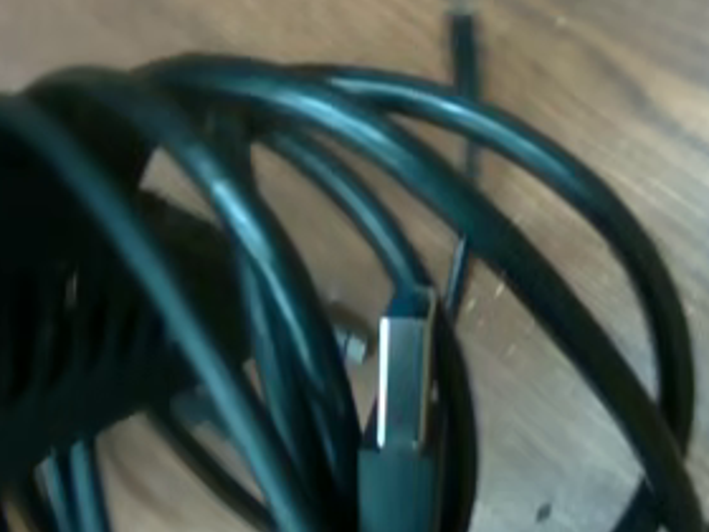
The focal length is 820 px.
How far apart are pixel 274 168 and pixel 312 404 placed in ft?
0.752

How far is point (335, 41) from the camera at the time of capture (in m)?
0.303

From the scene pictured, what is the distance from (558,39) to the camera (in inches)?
10.32

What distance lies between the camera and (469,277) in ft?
0.881

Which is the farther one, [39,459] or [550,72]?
[550,72]

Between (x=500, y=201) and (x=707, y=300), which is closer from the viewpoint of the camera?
(x=707, y=300)

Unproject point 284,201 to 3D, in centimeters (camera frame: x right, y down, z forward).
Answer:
(-2.5, -2.4, 31.0)

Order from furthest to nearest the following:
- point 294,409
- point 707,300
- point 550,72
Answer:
point 550,72 > point 707,300 > point 294,409

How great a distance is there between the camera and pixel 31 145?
0.319 ft

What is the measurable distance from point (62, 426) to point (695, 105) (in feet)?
0.662

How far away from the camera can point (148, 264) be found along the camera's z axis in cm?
9.5

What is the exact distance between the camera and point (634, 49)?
9.84 inches

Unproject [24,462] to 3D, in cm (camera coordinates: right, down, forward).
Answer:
(-4.3, 2.6, 10.9)

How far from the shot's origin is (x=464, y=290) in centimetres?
26.9

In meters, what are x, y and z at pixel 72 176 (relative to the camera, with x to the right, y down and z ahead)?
(-0.031, -0.010, 0.094)

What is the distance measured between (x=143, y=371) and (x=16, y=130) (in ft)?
0.142

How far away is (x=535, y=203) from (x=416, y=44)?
0.072m

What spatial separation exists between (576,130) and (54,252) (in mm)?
191

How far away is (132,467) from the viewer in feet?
1.087

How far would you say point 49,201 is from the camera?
0.102 m

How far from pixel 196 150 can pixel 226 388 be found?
0.026 metres

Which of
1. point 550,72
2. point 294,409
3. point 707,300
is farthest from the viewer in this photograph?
point 550,72
